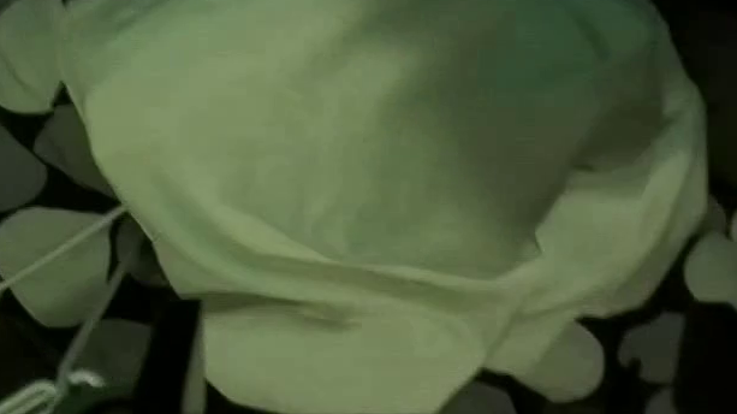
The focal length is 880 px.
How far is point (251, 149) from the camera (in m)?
0.45
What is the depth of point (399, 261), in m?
0.41
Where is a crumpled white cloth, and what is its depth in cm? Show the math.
Pixel: (387, 160)
Endpoints: (147, 235), (695, 85)
Span in pixels = sqrt((695 - 147)^2 + (235 - 85)^2) = 568 px
Actual span: about 28.6 cm
Distance = focal length * actual span / span in pixels = 880 * 28.6 / 568 = 44.3 cm
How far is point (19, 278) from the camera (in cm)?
64.0
